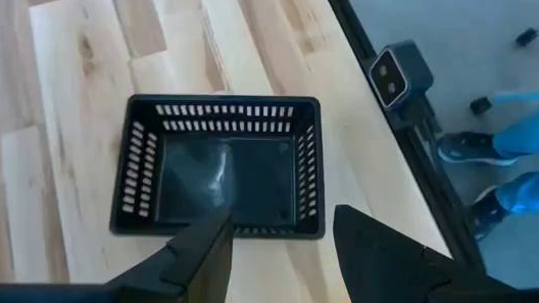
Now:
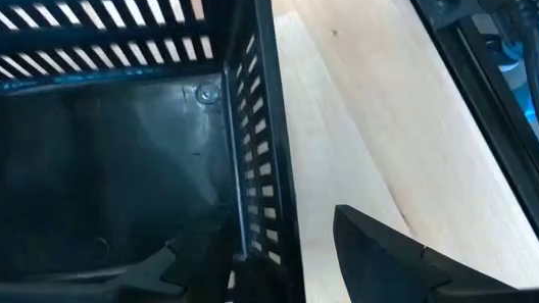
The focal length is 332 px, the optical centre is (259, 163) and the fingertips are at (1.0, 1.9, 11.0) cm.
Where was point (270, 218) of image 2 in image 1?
[312, 196]
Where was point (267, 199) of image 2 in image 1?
[311, 189]
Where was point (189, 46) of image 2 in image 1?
[280, 126]
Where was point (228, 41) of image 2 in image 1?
[298, 125]
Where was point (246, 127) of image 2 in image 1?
[303, 161]
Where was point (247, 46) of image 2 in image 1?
[308, 129]
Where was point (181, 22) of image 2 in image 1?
[281, 116]
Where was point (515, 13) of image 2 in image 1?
[424, 128]
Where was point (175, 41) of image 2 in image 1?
[275, 123]
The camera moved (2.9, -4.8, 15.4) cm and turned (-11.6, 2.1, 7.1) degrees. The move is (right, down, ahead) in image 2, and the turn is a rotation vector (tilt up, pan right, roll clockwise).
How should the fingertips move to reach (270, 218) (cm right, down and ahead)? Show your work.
Match in image 1: (312, 196)
Lens distortion: small
Without the rotation = (312, 196) rotated by (11.6, -2.1, -7.1) degrees = (299, 123)
Shift in y = 123 - 218 = -95 px
Pixels from centre = 123 - 163 = -40 px
Depth = (focal length * move down - pixels from centre * move ahead) / shift = (332 * (-4.8) - (-40) * 15.4) / (-95) = (-1593.6 - (-616)) / (-95) = -977.6 / (-95) = 10.3 cm
Right of the camera = (x - centre x) * depth / focal length = (270 - 259) * 10.3 / 332 = 0.3 cm
Down from the camera = (y - centre y) * depth / focal length = (218 - 163) * 10.3 / 332 = 1.7 cm
Offset = (right, down, depth) - fingertips = (0.3, 1.7, 10.3) - (1.0, 1.9, 11.0) = (-0.7, -0.2, -0.7) cm
Between the fingers? yes
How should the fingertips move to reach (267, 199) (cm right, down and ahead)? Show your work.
Match in image 1: (311, 189)
Lens distortion: small
Without the rotation = (311, 189) rotated by (11.6, -2.1, -7.1) degrees = (298, 116)
Shift in y = 116 - 199 = -83 px
Pixels from centre = 116 - 163 = -47 px
Depth = (focal length * move down - pixels from centre * move ahead) / shift = (332 * (-4.8) - (-47) * 15.4) / (-83) = (-1593.6 - (-723.8)) / (-83) = -869.8 / (-83) = 10.5 cm
Right of the camera = (x - centre x) * depth / focal length = (267 - 259) * 10.5 / 332 = 0.3 cm
Down from the camera = (y - centre y) * depth / focal length = (199 - 163) * 10.5 / 332 = 1.1 cm
Offset = (right, down, depth) - fingertips = (0.3, 1.1, 10.5) - (1.0, 1.9, 11.0) = (-0.7, -0.8, -0.5) cm
Between the fingers? yes
